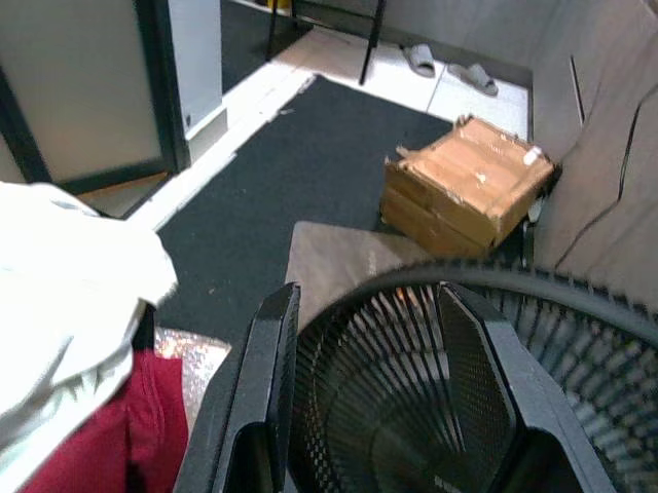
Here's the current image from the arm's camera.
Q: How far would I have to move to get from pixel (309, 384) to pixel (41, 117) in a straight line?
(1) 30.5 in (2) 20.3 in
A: 1
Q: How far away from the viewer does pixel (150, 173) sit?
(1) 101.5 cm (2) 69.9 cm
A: 1
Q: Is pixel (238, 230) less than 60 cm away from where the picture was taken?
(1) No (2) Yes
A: 1
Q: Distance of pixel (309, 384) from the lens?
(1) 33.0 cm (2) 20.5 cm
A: 1
